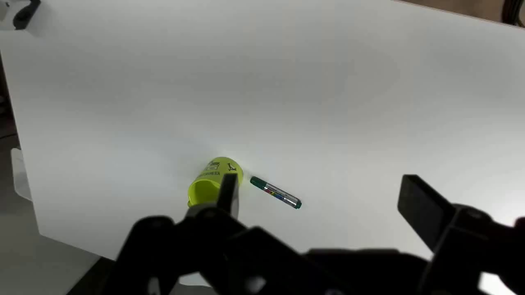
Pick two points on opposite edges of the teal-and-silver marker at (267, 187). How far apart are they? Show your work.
Real size ~ 12.2 cm
Opposite edges: (250, 178), (300, 205)
Size in the image = sqrt((300 - 250)**2 + (205 - 178)**2) = 57 px
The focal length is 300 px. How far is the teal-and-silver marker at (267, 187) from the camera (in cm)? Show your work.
Depth = focal length * real size / size in the image = 300 * 12.2 / 57 = 64.2 cm
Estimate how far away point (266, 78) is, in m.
0.55
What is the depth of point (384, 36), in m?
0.48
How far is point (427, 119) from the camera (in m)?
0.52
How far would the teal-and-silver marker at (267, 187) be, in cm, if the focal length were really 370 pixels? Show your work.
Depth = focal length * real size / size in the image = 370 * 12.2 / 57 = 79.2 cm
